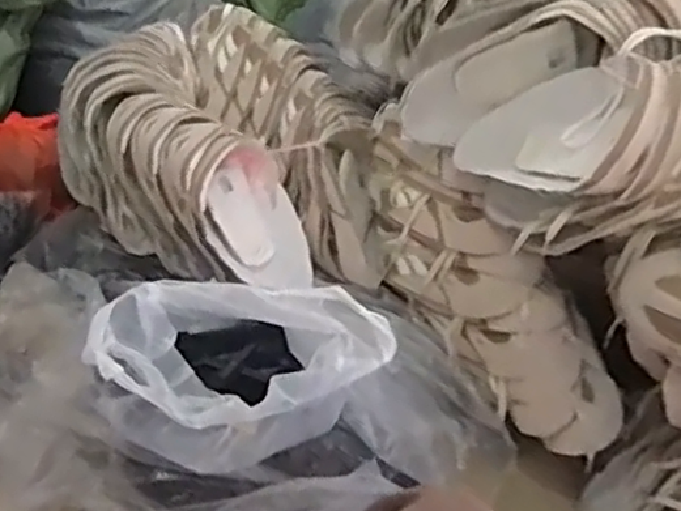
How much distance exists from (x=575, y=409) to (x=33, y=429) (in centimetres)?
61.2

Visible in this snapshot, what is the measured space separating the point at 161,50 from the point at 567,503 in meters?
0.794

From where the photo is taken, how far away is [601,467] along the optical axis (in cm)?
103.8

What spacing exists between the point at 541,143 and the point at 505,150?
0.131 feet

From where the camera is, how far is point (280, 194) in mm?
1093

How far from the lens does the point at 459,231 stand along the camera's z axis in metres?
0.998

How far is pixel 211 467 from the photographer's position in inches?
32.48

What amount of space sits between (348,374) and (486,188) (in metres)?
0.307

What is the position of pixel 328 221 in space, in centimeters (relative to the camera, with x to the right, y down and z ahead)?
(-2.0, -4.6, 108.8)

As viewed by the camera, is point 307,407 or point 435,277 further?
point 435,277

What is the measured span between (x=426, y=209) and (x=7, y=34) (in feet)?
2.333

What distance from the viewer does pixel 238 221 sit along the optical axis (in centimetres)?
103.3

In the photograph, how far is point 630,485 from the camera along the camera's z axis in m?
1.044

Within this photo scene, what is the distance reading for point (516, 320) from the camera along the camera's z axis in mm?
970

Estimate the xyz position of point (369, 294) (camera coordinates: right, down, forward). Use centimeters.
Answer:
(3.1, 4.9, 105.8)

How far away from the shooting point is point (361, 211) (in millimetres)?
1154

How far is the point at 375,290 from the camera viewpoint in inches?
41.78

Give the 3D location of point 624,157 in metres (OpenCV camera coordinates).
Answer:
(0.251, -0.091, 0.816)

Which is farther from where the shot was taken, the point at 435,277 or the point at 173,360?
the point at 435,277

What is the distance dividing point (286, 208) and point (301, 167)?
0.059m
